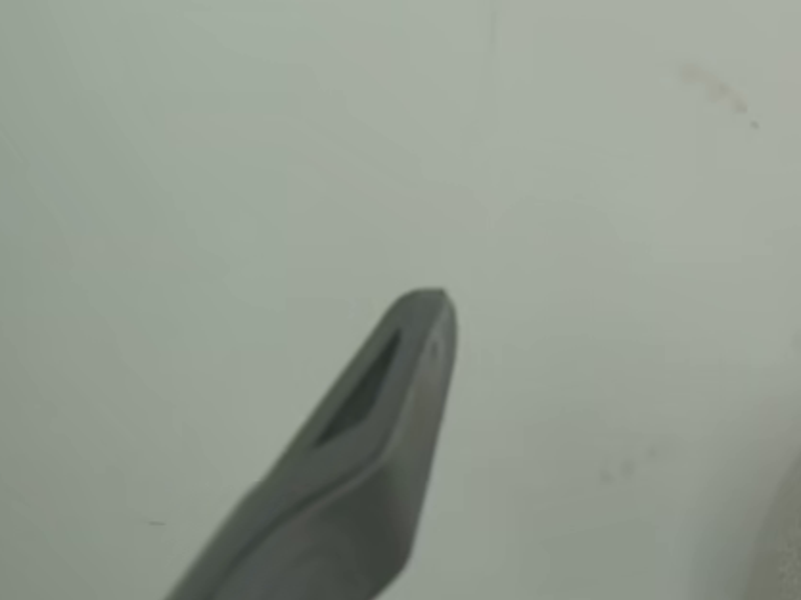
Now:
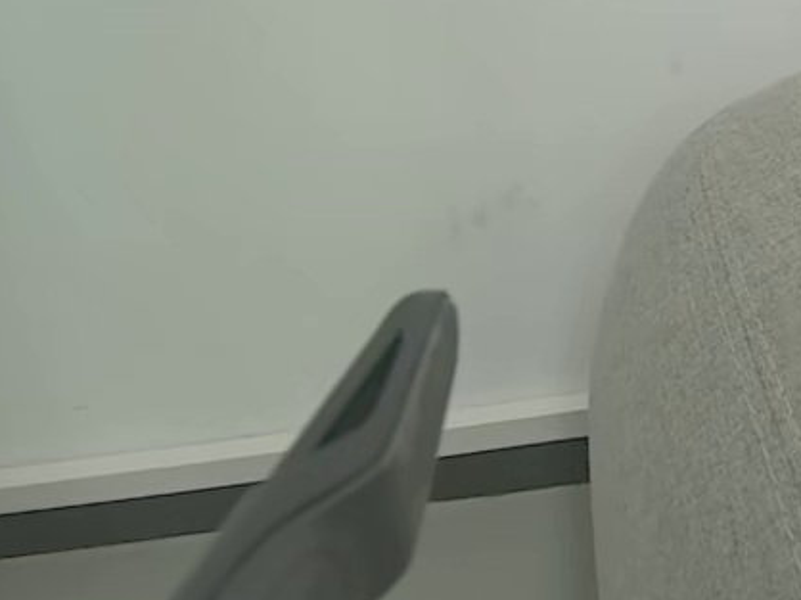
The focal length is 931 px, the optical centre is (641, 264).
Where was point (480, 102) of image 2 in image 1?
[638, 376]
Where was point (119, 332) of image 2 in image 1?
hidden
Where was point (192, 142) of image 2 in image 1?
hidden
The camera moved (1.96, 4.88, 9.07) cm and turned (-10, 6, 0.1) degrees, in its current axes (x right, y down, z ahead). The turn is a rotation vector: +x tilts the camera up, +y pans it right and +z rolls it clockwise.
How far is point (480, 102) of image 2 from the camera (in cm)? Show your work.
In image 1: (638, 376)
Lens distortion: small
Corrected for the turn = (638, 376) rotated by (10, -6, -0.1) degrees = (540, 213)
Shift in y = 213 - 102 = 111 px
Pixels from centre = 213 - 264 = -51 px
Depth = (focal length * move down - pixels from centre * move ahead) / shift = (931 * 4.88 - (-51) * 9.07) / 111 = (4543.28 - (-462.57)) / 111 = 5005.85 / 111 = 45.1 cm
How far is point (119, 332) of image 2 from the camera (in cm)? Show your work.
In image 1: hidden, so can't triangulate
Estimated depth ~ 50.2 cm
